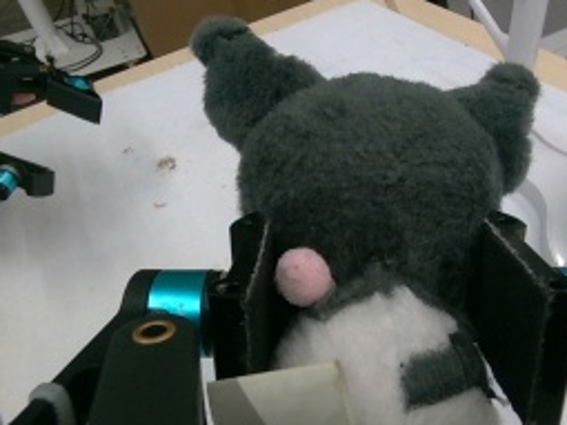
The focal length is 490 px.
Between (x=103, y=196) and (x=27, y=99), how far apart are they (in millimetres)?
93

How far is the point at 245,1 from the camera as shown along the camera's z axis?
1.893 metres

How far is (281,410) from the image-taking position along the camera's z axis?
6.9 centimetres

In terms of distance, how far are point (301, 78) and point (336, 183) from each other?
0.028 meters

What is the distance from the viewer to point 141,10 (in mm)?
1868

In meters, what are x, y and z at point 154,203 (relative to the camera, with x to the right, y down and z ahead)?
(-0.104, -0.007, 0.406)

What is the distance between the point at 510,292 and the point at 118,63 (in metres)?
2.069

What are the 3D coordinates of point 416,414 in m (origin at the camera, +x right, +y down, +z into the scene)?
(0.020, 0.030, 0.069)

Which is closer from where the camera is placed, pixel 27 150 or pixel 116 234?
pixel 116 234

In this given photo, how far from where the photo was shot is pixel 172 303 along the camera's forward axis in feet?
0.256

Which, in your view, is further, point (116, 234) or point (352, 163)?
point (116, 234)

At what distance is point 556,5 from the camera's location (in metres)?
1.834

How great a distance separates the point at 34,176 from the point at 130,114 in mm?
222

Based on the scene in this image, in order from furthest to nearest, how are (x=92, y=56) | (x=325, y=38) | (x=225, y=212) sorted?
(x=92, y=56), (x=325, y=38), (x=225, y=212)

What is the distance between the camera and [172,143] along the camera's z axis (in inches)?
18.39

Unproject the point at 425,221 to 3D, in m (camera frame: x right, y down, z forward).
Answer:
(0.023, 0.001, 0.078)

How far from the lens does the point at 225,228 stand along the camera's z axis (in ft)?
1.209

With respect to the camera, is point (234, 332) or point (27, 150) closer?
point (234, 332)

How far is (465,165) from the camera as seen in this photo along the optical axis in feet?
0.259

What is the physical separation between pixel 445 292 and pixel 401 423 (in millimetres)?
25

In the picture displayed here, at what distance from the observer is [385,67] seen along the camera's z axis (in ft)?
1.638

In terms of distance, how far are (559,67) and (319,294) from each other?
1.655ft

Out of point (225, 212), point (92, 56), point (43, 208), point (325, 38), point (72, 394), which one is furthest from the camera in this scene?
point (92, 56)
